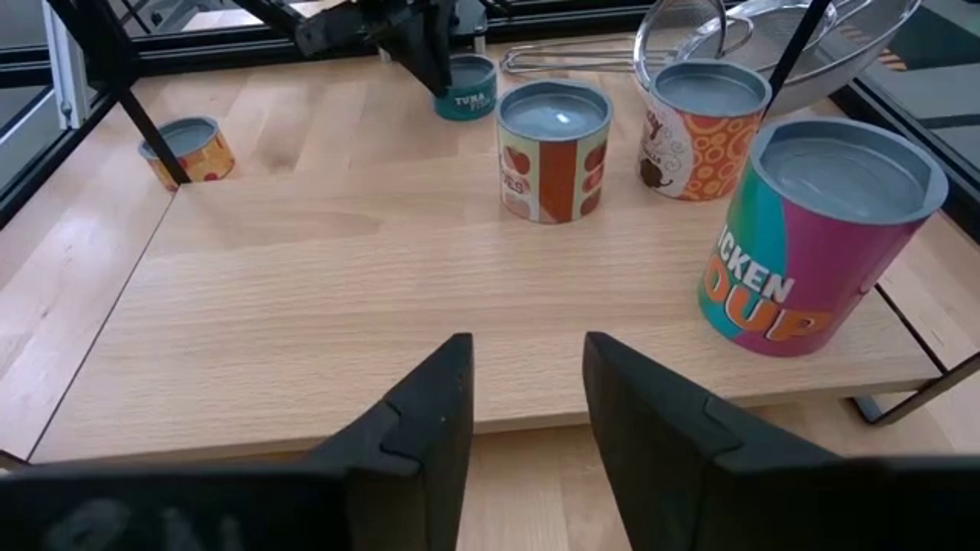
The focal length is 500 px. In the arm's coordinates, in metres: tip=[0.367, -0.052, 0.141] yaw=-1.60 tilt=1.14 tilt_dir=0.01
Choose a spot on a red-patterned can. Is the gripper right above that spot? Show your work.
Red-patterned can: at (709, 97)
Where the gripper would land: (539, 529)
Gap right in the image ≈ 0.112 m
Gap up in the image ≈ 0.213 m
Image right, in the arm's axes = (cos(yaw), sin(yaw)) = (cos(-1.60), sin(-1.60)) = (-0.029, -1.000)
Image up, in the arm's axes = (-sin(yaw), cos(yaw)) = (1.000, -0.029)
Move = gap right × image right + gap up × image up = 0.112 × (-0.029, -1.000) + 0.213 × (1.000, -0.029) = (0.210, -0.118) m
Goal = tip + move = (0.367, -0.052) + (0.210, -0.118) = (0.577, -0.170) m
Length of the move = √(0.210² + (-0.118)²) = 0.241 m
Lined up (within 0.02 m)? 0.241 ≥ 0.02, so no
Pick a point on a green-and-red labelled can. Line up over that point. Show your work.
Green-and-red labelled can: at (556, 112)
Where the gripper would land: (539, 529)
Gap right in the image ≈ 0.023 m
Gap up in the image ≈ 0.207 m
Image right, in the arm's axes = (cos(yaw), sin(yaw)) = (cos(-1.60), sin(-1.60)) = (-0.029, -1.000)
Image up, in the arm's axes = (-sin(yaw), cos(yaw)) = (1.000, -0.029)
Move = gap right × image right + gap up × image up = 0.023 × (-0.029, -1.000) + 0.207 × (1.000, -0.029) = (0.206, -0.029) m
Goal = tip + move = (0.367, -0.052) + (0.206, -0.029) = (0.573, -0.081) m
Length of the move = √(0.206² + (-0.029)²) = 0.208 m
Lined up before the move (within 0.02 m)? 0.208 ≥ 0.02, so no
